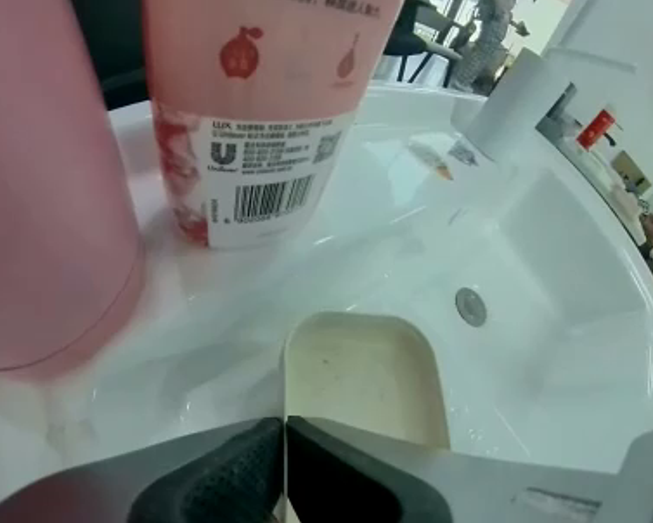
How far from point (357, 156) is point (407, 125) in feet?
0.273

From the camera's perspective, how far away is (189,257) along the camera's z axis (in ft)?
0.335

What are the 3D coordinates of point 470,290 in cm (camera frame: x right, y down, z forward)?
(20.4, 3.7, 35.4)

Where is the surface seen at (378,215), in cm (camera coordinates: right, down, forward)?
(3.0, -2.7, 15.2)

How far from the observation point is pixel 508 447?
259 millimetres

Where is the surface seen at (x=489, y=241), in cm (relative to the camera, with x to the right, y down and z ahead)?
(27.3, -3.7, 41.6)

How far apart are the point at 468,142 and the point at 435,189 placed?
11.1 centimetres

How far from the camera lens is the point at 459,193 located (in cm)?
20.1

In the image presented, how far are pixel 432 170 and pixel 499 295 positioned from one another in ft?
0.924

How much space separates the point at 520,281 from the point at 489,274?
0.080 m

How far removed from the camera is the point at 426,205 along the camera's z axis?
0.579 feet

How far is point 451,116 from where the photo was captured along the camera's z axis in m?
0.255

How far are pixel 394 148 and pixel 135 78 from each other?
217 millimetres

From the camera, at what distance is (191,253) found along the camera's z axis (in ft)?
0.338

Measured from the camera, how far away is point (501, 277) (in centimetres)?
39.3

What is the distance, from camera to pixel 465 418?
0.847 ft

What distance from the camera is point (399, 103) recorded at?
0.695 feet

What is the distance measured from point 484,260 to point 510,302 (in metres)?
0.077
